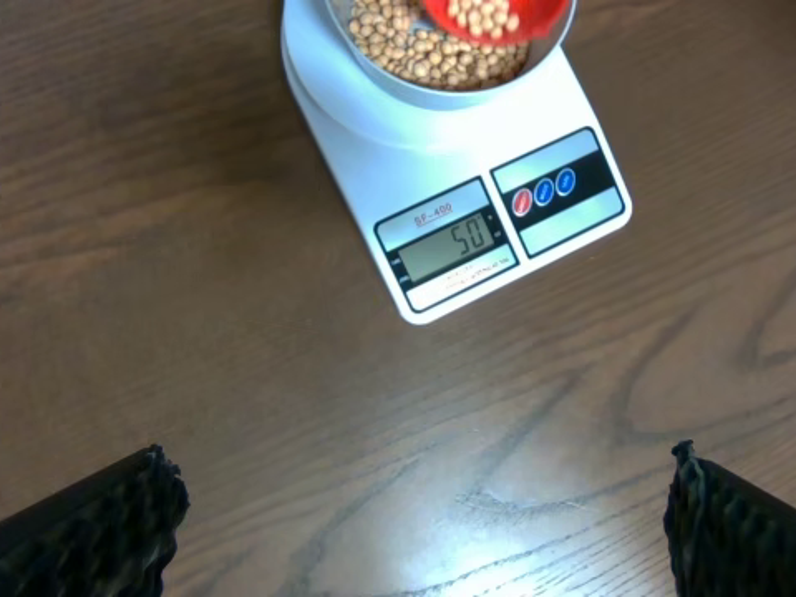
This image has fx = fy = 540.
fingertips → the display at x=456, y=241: 219 mm
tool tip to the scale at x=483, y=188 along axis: 231 mm
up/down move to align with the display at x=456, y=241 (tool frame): down 33 mm
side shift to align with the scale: right 29 mm
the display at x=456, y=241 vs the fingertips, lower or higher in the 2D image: higher
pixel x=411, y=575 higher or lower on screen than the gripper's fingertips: lower
